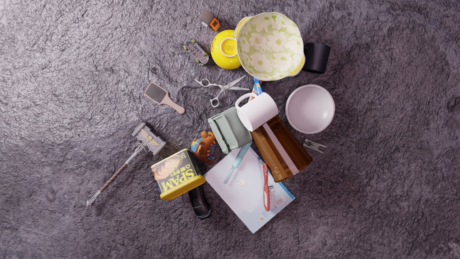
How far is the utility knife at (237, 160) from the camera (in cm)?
103.1
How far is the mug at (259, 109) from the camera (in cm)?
93.8
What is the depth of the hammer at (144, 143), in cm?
102.6
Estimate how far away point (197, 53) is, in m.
0.987
